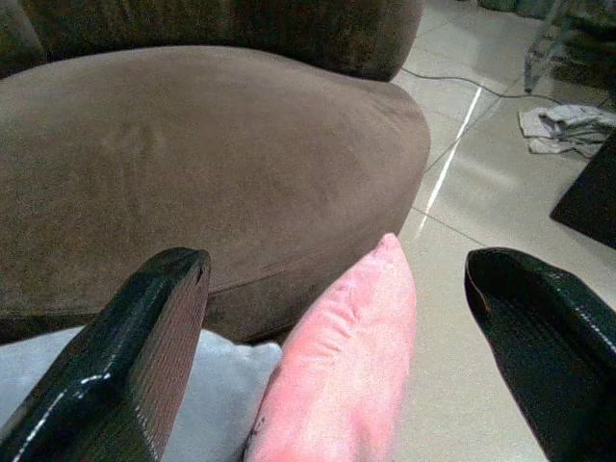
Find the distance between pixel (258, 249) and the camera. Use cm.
38.8
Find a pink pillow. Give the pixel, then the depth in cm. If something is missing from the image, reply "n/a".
(346, 366), 32.1 centimeters
